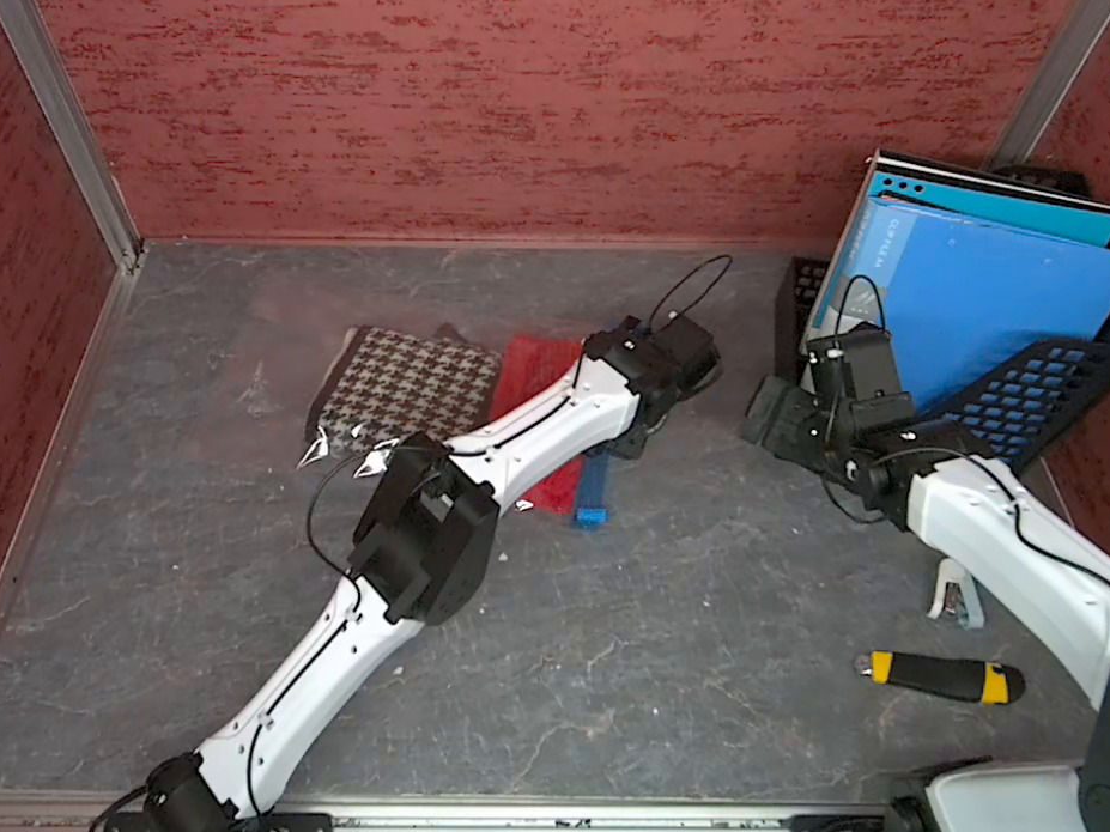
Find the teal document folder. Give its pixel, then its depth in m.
(892, 181), 0.876 m
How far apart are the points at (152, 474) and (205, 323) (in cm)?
22.7
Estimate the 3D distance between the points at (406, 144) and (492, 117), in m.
0.120
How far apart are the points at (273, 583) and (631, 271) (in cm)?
62.8
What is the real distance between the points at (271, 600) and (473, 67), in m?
0.644
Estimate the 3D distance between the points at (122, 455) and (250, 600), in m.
0.257
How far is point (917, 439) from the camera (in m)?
0.627
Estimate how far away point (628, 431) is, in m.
0.769
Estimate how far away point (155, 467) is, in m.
1.005
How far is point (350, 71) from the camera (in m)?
1.040
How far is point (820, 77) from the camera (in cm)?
104.6
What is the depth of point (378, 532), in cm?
67.0
